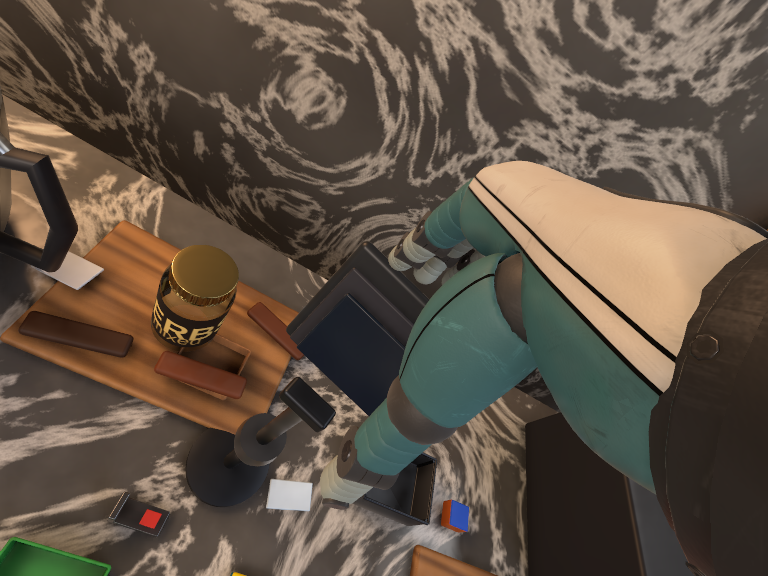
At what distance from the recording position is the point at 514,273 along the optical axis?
87 mm

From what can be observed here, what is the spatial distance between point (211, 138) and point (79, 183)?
61.1 centimetres

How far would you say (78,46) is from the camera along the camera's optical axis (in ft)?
3.50

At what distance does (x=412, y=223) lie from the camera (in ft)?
4.13

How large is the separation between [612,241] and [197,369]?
580mm

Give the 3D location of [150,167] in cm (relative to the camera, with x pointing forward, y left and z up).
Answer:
(132.2, 77.5, 40.0)

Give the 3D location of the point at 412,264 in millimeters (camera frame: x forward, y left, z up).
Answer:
(202, -14, 12)

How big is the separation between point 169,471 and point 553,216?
1.946 feet

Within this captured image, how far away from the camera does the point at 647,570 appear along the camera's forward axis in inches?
22.56

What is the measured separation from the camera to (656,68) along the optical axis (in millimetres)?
827

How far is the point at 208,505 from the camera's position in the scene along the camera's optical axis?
52.1 centimetres

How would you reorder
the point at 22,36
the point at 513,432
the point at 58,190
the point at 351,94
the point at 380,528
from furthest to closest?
1. the point at 22,36
2. the point at 351,94
3. the point at 513,432
4. the point at 380,528
5. the point at 58,190

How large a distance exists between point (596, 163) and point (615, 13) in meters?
0.32

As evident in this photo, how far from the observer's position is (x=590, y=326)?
6.2 centimetres

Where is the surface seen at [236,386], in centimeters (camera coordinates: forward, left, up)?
(56.7, 21.0, -14.0)

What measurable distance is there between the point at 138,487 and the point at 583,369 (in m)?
0.59

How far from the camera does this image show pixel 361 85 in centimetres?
98.1

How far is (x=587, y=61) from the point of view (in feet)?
2.77

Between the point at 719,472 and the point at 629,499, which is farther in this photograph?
the point at 629,499

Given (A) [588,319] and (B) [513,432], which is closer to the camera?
(A) [588,319]

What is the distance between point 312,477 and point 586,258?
2.069ft

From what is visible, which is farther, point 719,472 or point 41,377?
point 41,377

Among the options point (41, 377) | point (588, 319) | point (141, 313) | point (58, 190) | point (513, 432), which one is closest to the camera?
point (588, 319)
